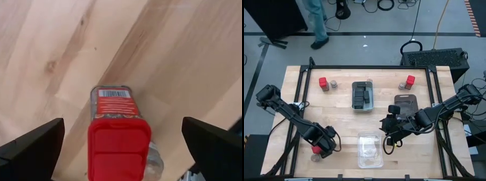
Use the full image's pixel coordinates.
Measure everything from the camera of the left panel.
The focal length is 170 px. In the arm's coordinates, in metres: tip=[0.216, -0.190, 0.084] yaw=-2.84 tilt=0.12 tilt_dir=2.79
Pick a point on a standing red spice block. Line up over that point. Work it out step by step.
Standing red spice block: at (118, 145)
Spot straight below the gripper: (114, 102)
Error right in the picture ≈ 0.001 m
Error up in the picture ≈ -0.023 m
Picture right, in the arm's axes = (cos(yaw), sin(yaw)) = (cos(-2.84), sin(-2.84)) = (-0.955, -0.297)
Picture up, in the arm's axes = (-sin(yaw), cos(yaw)) = (0.297, -0.955)
Move = error right · picture right + error up · picture up = 0.001 · (-0.955, -0.297) + (-0.023) · (0.297, -0.955) = (-0.008, 0.022) m
Target = tip + move = (0.216, -0.190) + (-0.008, 0.022) = (0.208, -0.168) m
Distance to move = √((-0.008)² + 0.022²) = 0.023 m
Lined up to begin with (within 0.02 m)? 0.023 ≥ 0.02, so no
